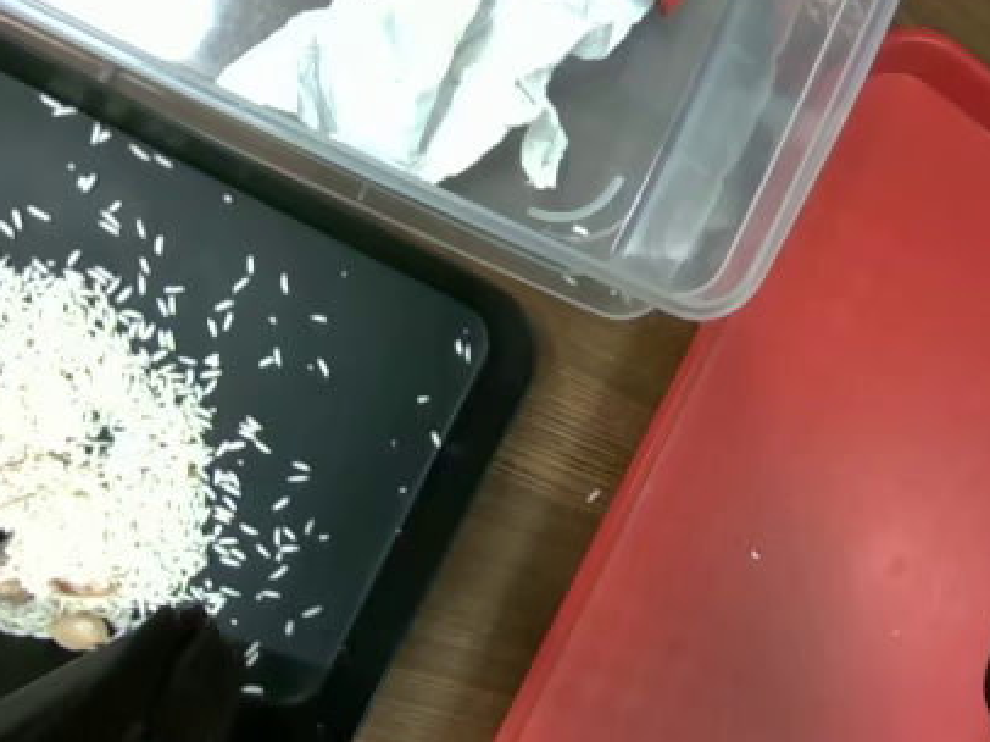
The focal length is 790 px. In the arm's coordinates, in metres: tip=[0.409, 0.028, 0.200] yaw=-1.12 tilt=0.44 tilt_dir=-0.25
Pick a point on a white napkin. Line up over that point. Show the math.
White napkin: pixel (410, 69)
Spot straight below the gripper: (444, 391)
Offset right in the image ≈ -0.012 m
Offset up in the image ≈ 0.106 m
Image right, in the arm's axes = (cos(yaw), sin(yaw)) = (cos(-1.12), sin(-1.12)) = (0.436, -0.900)
Image up, in the arm's axes = (-sin(yaw), cos(yaw)) = (0.900, 0.436)
Move = offset right × image right + offset up × image up = -0.012 × (0.436, -0.900) + 0.106 × (0.900, 0.436) = (0.090, 0.057) m
Target = tip + move = (0.409, 0.028) + (0.090, 0.057) = (0.499, 0.085) m
Length of the move = √(0.090² + 0.057²) = 0.107 m
Lined up to begin with (within 0.02 m)? 0.107 ≥ 0.02, so no
